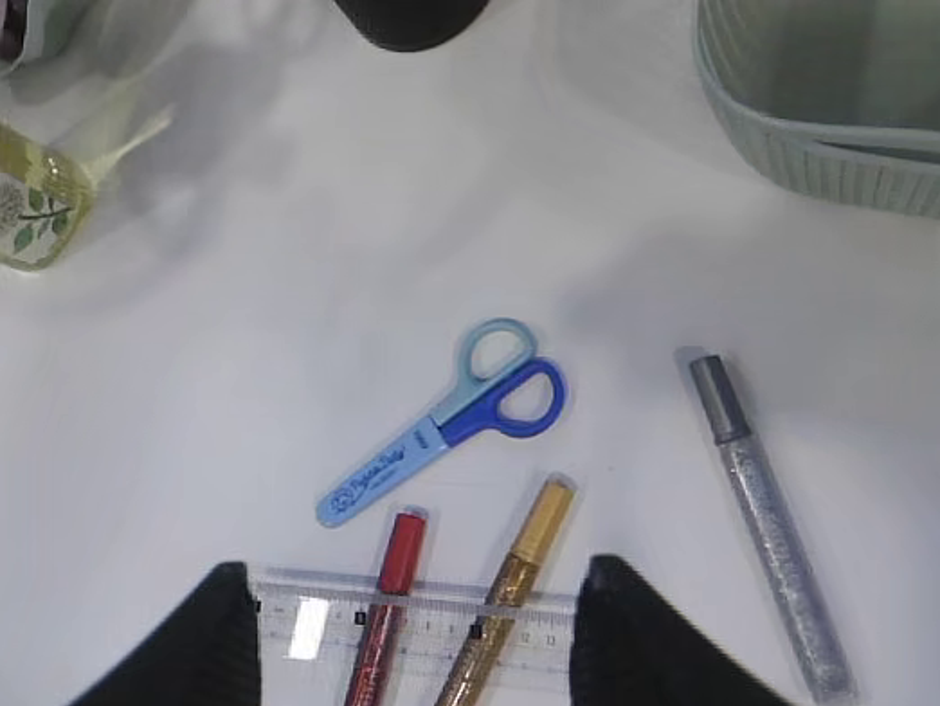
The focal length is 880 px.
(1) Lateral shift needed to align the end effector with the ruler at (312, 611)?
a. right 4 centimetres
b. left 4 centimetres
Solution: b
(2) Are my fingertips within 20 centimetres of the scissors?
a. No
b. Yes
Solution: a
(3) What's the end-effector-frame vertical offset between the gripper's line and the ruler?
a. down 17 centimetres
b. up 17 centimetres
Solution: a
